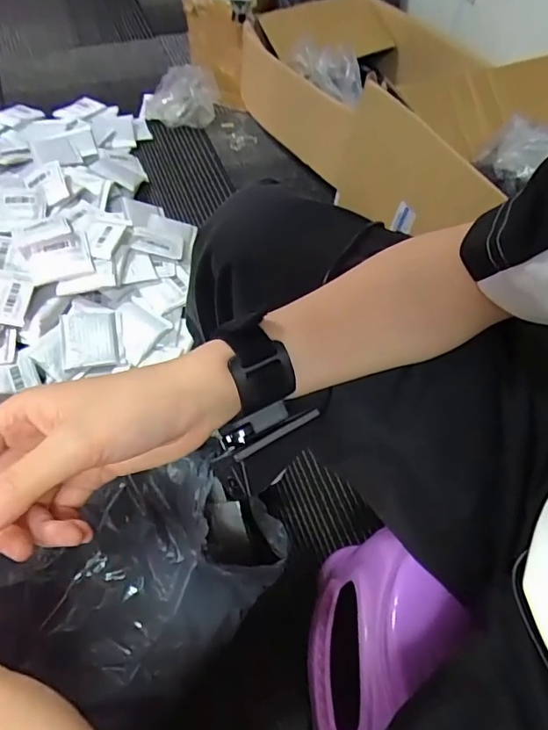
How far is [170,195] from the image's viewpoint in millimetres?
1219

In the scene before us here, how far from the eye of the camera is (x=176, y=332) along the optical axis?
3.166ft

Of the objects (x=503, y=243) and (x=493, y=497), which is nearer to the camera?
(x=503, y=243)

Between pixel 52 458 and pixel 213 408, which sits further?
pixel 213 408

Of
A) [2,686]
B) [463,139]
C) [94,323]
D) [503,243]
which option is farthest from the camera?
[463,139]

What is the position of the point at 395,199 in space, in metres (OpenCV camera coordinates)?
(0.377, -0.513, 1.544)

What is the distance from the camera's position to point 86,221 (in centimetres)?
103.0

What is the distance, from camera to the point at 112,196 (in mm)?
1166

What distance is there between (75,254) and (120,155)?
465mm

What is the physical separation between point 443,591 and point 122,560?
13.51 inches

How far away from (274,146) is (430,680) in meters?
1.244

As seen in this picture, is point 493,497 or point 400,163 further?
point 400,163

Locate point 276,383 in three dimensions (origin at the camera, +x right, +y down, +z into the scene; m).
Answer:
(0.001, 0.010, 0.270)

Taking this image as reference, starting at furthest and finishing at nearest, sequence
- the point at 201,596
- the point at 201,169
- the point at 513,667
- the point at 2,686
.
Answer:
the point at 201,169 → the point at 201,596 → the point at 513,667 → the point at 2,686

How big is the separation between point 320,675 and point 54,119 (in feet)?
4.848

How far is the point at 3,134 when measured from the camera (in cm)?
133.0

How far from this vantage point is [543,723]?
0.968 feet

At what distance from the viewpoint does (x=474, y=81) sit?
100.6 cm

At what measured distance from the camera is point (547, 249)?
28.3 centimetres

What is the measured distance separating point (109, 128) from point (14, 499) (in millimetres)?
1387

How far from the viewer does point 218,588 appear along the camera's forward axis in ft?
1.795

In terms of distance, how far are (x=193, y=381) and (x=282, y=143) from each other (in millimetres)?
1225

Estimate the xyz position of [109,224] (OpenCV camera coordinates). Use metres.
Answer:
(-0.340, -0.290, 1.026)
